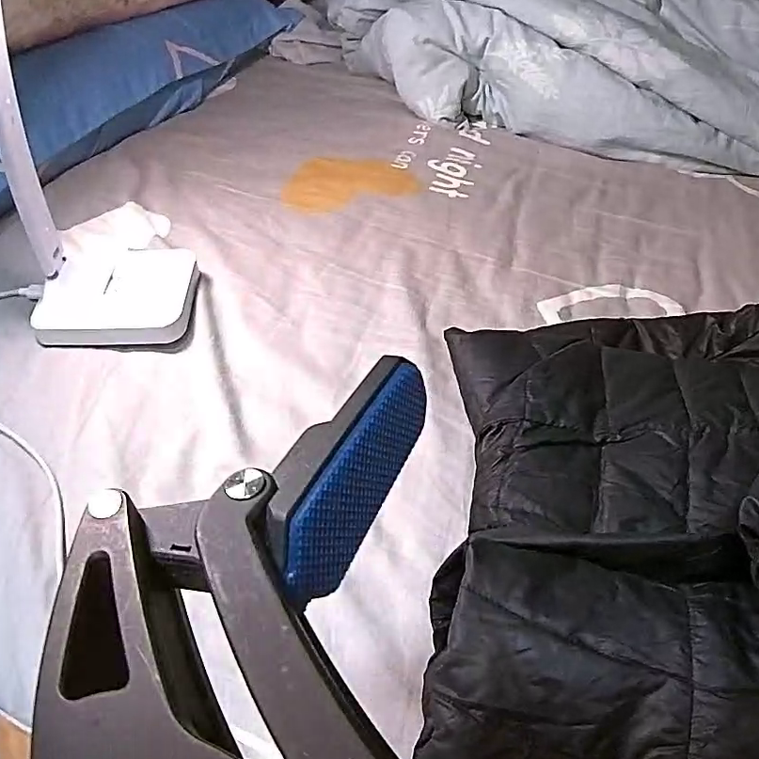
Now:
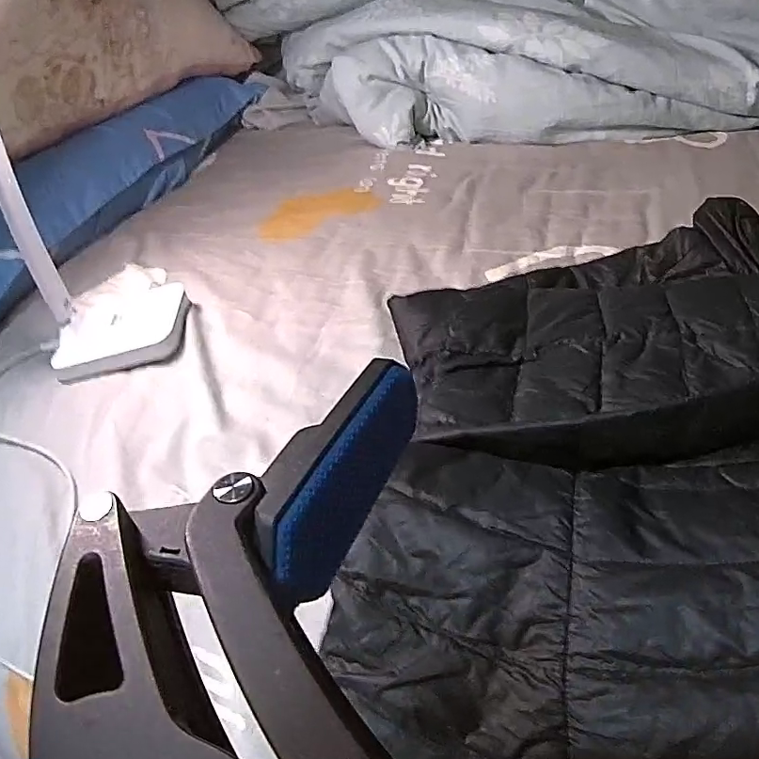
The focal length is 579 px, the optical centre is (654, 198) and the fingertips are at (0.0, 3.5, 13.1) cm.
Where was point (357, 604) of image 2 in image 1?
[473, 731]
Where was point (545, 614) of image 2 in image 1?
[666, 737]
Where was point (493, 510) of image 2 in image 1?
[616, 636]
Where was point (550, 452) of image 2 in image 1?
[656, 566]
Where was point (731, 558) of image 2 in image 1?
out of view
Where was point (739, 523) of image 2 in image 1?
out of view
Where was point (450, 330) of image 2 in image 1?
[528, 394]
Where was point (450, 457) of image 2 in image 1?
[558, 568]
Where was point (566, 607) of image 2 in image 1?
[688, 731]
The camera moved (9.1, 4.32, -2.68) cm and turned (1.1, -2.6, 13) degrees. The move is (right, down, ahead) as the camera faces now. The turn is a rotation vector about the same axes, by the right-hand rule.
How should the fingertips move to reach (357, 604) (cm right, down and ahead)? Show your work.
Match in image 1: (473, 731)
Lens distortion: too large to triangulate
Depth: about 14.2 cm
Right of the camera: about -10.2 cm
Down from the camera: about 13.9 cm
From the fingertips = (right, down, depth) - fingertips = (-10.2, 13.9, 14.2) - (0.0, 3.5, 13.1) = (-10.2, 10.4, 1.1) cm
Between the fingers? no
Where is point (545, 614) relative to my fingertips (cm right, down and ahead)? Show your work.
Match in image 1: (666, 737)
Lens distortion: too large to triangulate
Depth: about 15.8 cm
Right of the camera: about -3.8 cm
Down from the camera: about 14.3 cm
From the fingertips = (right, down, depth) - fingertips = (-3.8, 14.3, 15.8) - (0.0, 3.5, 13.1) = (-3.8, 10.8, 2.7) cm
Between the fingers? no
